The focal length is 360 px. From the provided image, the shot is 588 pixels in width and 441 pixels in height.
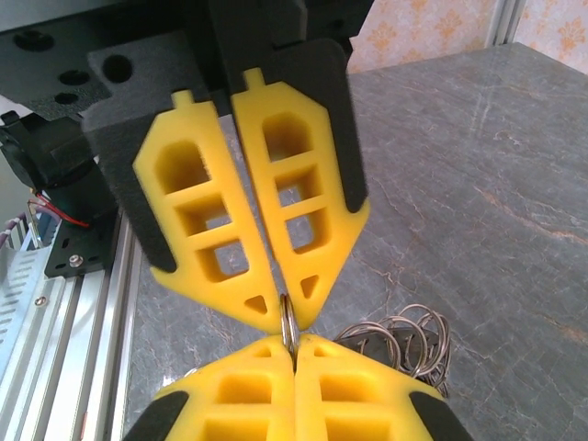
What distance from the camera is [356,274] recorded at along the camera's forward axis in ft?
1.143

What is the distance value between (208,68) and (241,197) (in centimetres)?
3.0

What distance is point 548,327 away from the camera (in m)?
0.291

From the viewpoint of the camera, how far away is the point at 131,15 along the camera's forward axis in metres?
0.072

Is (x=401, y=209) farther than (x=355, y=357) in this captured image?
Yes

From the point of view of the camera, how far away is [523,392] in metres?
0.259

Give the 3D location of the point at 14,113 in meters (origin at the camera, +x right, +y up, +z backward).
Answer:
(-0.257, 0.094, -0.322)

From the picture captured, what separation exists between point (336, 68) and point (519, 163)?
45.1 centimetres

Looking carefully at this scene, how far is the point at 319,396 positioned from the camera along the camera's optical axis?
6.3cm

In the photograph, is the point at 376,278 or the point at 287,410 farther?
the point at 376,278

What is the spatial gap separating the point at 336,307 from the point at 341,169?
25.8cm

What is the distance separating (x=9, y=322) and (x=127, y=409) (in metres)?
0.169

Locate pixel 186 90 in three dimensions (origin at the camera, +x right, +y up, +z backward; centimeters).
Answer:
(-2.4, 2.7, -7.5)

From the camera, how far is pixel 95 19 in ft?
0.229

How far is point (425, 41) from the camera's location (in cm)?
73.3

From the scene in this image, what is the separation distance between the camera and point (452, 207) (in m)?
0.399

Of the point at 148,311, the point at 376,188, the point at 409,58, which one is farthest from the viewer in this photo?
the point at 409,58

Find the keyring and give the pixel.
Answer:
(288, 317)
